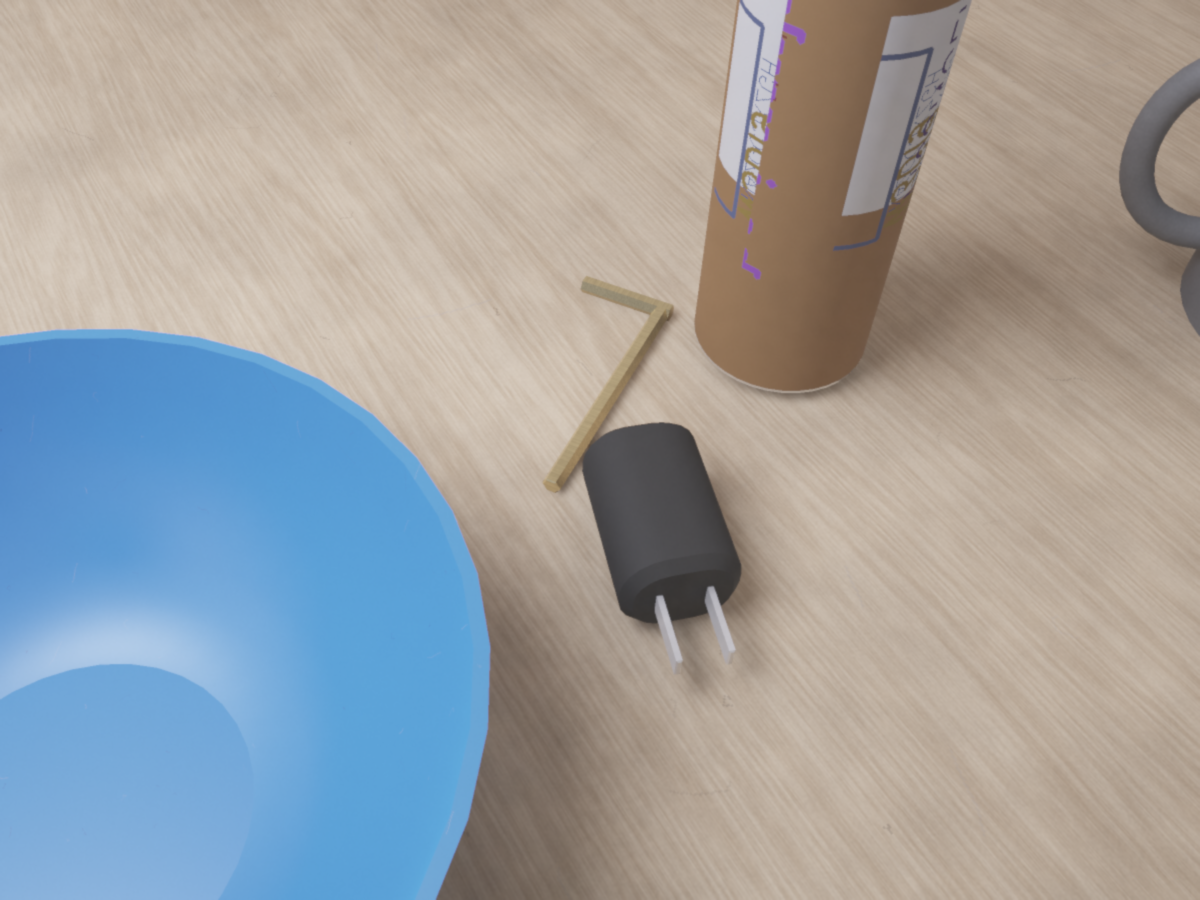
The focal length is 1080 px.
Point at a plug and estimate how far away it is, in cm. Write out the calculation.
Position in the image: (662, 529)
Edge pixels: (608, 564), (728, 531)
Span in the image = √((728 - 608)² + (564 - 531)²) = 124 px
Physical span ≈ 3.0 cm
Depth = focal length × physical span / span in the image = 1080 × 3.0 / 124 = 26.1 cm
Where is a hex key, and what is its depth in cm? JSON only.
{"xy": [617, 377], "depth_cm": 31.9}
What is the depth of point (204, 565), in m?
0.260
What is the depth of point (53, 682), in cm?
25.2
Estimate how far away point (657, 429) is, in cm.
27.8
